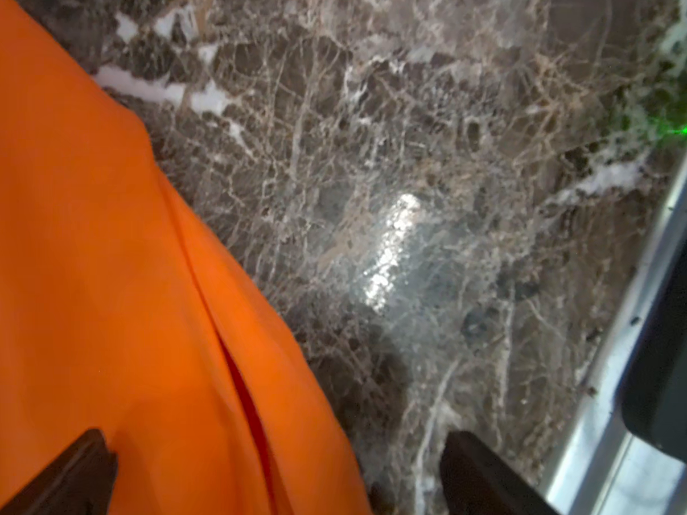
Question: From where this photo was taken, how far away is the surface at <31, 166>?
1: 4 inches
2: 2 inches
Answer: 1

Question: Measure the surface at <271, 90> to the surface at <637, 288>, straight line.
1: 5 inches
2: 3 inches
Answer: 1

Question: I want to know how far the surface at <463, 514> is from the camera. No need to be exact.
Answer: 4 inches.

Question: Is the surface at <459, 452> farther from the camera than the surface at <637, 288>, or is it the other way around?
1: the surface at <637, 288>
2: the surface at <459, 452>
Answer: 1

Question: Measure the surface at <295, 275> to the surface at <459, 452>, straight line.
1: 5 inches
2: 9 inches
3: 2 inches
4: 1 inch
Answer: 3

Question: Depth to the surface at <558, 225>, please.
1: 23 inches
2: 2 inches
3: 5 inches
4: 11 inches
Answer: 3

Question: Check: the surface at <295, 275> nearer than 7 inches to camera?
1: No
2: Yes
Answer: 2

